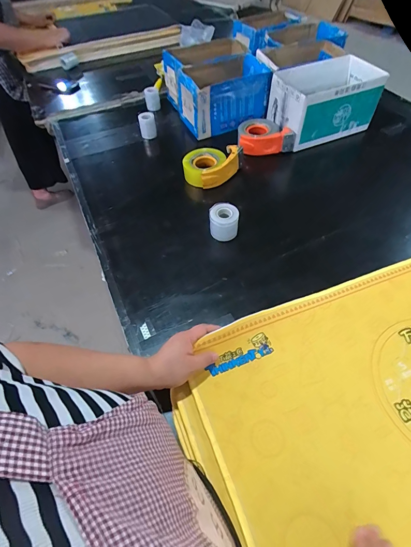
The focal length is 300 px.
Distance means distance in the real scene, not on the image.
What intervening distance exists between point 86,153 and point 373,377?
38.58 inches

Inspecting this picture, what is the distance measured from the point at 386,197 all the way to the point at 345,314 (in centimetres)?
46.1

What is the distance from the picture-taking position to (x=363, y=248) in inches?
27.75

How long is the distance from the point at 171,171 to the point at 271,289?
51.2cm

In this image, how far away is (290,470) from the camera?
424 millimetres

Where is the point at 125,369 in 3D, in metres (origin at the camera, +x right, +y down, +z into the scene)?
(-0.122, 0.146, 0.449)

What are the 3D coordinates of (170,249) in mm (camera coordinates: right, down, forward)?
(-86, -59, 723)

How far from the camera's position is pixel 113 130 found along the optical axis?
3.365 ft

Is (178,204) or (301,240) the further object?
(178,204)

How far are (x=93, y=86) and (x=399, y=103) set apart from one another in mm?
1210

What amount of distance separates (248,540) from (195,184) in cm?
77.6

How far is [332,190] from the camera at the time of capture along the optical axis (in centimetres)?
88.8

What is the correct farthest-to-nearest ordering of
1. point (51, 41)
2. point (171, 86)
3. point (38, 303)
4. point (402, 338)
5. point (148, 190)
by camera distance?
point (38, 303) > point (51, 41) > point (171, 86) > point (148, 190) > point (402, 338)

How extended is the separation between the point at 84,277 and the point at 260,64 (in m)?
1.458

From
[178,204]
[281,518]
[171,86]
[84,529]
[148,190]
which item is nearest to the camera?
[84,529]

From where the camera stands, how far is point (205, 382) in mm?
496

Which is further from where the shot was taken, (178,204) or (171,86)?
(171,86)

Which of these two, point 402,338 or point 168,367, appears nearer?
point 168,367

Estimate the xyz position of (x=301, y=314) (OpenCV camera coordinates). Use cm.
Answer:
(18.3, 7.7, 56.5)

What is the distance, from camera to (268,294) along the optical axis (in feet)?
2.079

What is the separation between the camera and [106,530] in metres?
0.182

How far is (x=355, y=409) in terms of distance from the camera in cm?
47.3

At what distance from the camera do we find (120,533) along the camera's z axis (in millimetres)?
185
